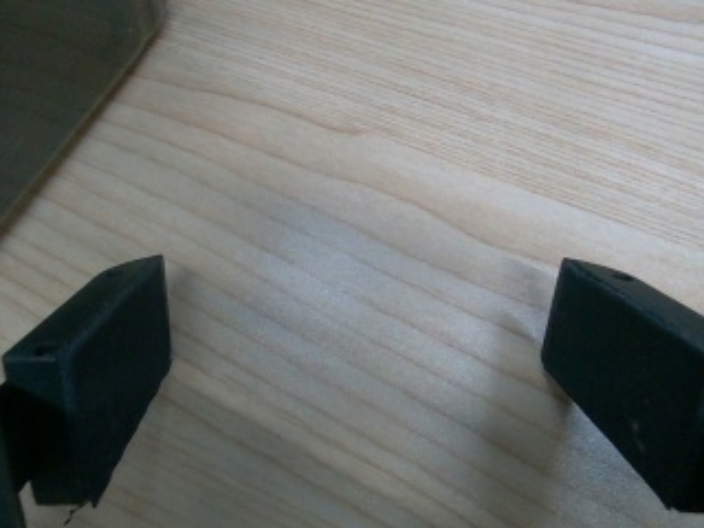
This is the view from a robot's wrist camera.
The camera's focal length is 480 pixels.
Depth comparison of point [502, 348] and point [84, 106]: the farther is point [84, 106].
The z-distance from the camera to point [493, 392] is 10 cm.
The estimated depth of point [190, 469] from the camera is 9 cm.
The z-distance from the camera to point [410, 388] is 10 cm.
Measured from the camera, point [595, 194] is 13 cm away.
